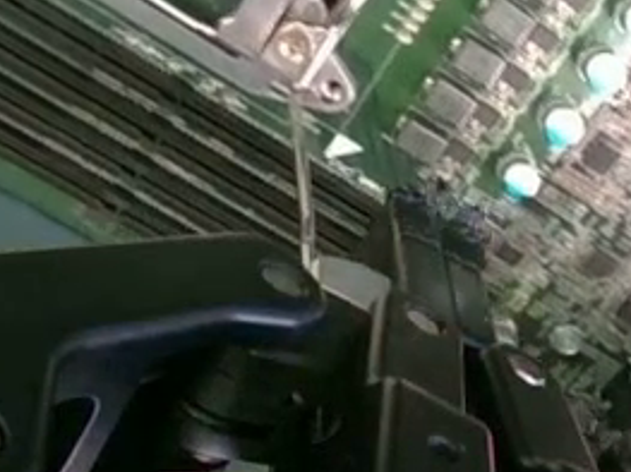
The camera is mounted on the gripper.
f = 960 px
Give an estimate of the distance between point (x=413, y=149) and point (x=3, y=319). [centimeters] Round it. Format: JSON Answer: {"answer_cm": 14}
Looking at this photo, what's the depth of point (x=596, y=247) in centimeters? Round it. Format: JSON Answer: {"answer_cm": 22}
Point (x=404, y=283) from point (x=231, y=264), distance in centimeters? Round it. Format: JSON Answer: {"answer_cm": 3}
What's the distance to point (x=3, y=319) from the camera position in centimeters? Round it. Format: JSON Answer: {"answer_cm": 8}
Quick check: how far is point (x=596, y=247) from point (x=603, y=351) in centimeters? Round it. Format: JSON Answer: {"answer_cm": 3}
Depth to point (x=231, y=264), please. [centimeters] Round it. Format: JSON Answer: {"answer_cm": 11}
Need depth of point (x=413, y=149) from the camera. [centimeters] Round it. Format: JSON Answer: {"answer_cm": 21}
